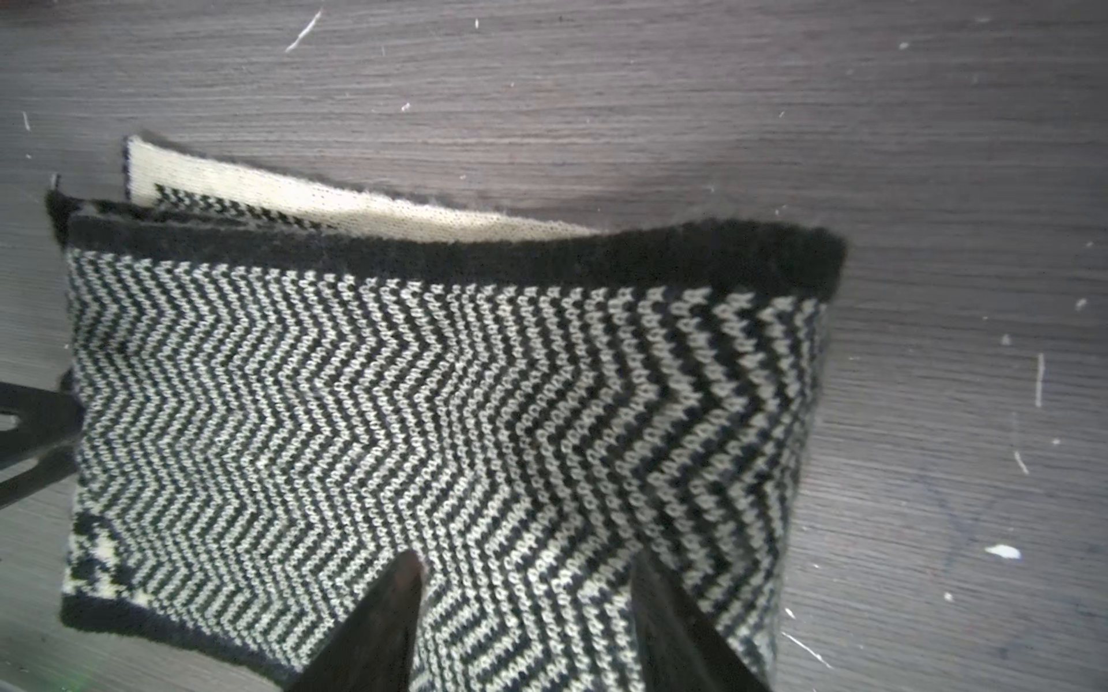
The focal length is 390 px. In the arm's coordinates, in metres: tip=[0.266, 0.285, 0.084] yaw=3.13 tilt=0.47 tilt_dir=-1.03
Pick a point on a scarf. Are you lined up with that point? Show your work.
Scarf: at (420, 390)
Spot straight below the gripper: (575, 493)
Error right in the picture ~ -0.061 m
Error up in the picture ~ 0.031 m
Picture right, in the arm's axes = (cos(yaw), sin(yaw)) = (cos(3.13), sin(3.13)) = (-1.000, 0.012)
Picture up, in the arm's axes = (-sin(yaw), cos(yaw)) = (-0.012, -1.000)
Move = error right * picture right + error up * picture up = -0.061 * (-1.000, 0.012) + 0.031 * (-0.012, -1.000) = (0.061, -0.032) m
New position = tip + move = (0.266, 0.285) + (0.061, -0.032) = (0.327, 0.253) m
Length of the move = sqrt(0.061**2 + (-0.032)**2) = 0.069 m
Lined up (within 0.02 m)? 0.069 >= 0.02, so no
